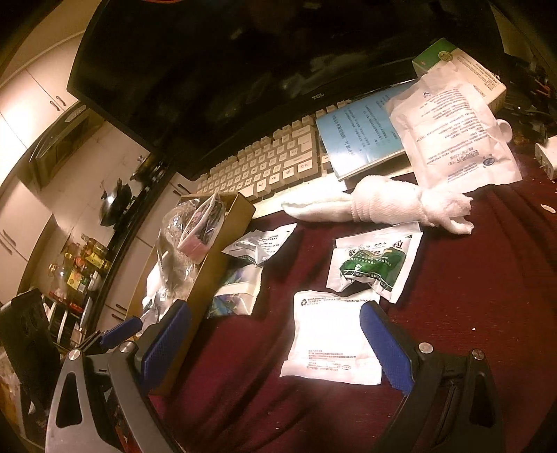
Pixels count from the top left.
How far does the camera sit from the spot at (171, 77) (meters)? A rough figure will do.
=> Roughly 0.25 meters
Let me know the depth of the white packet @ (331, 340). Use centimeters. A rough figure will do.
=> Roughly 14 centimeters
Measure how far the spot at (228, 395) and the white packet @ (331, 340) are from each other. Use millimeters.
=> Roughly 125 millimeters
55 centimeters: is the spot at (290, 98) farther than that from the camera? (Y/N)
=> N
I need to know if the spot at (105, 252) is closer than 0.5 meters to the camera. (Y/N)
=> N
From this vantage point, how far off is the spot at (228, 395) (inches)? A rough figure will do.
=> Roughly 7 inches
